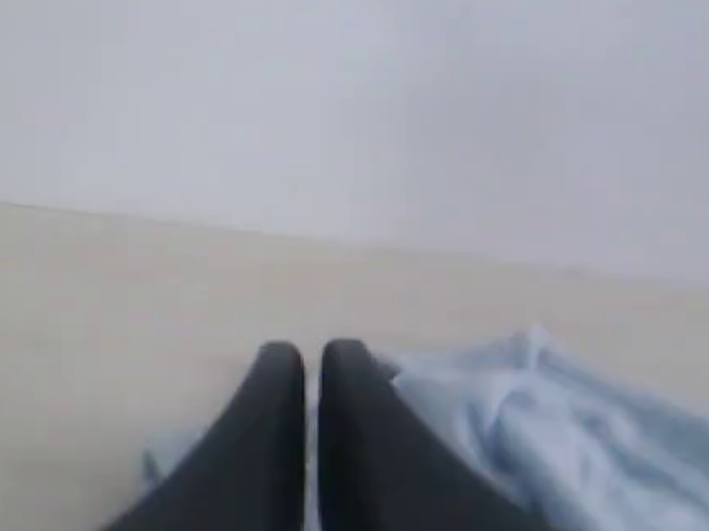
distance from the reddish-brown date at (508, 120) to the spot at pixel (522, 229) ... no reddish-brown date in this image
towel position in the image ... (631, 472)
